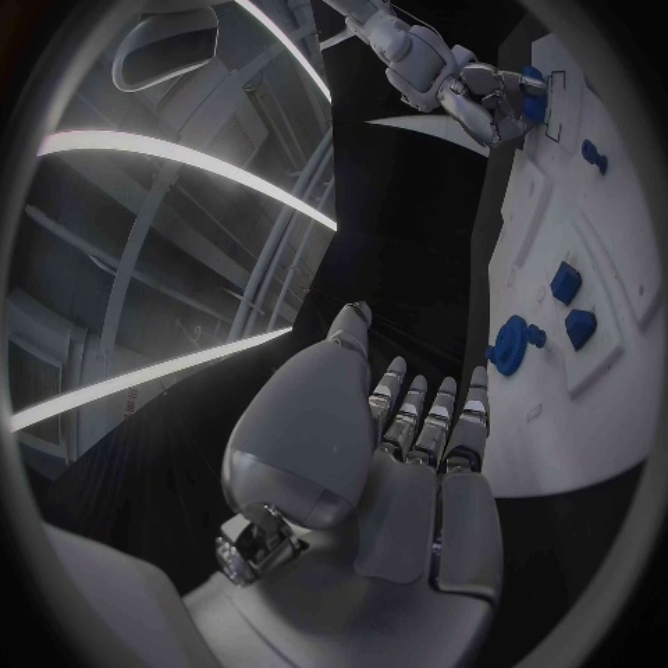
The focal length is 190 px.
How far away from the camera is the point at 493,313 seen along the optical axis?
0.692 ft

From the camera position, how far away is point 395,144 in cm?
90.8

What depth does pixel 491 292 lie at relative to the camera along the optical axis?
9.07 inches

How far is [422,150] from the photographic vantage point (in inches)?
33.02

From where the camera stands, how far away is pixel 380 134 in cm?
92.1

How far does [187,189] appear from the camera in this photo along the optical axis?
154.8 cm
